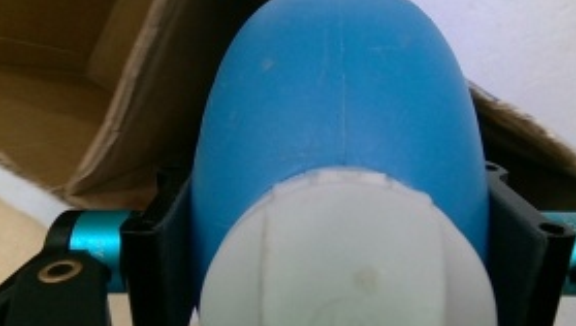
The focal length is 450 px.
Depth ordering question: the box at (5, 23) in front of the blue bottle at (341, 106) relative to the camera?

no

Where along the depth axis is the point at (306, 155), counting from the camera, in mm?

67 mm

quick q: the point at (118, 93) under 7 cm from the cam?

no

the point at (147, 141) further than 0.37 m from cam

no

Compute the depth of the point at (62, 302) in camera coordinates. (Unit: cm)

6.2 cm

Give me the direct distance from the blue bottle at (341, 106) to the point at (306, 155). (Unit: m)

0.010 m

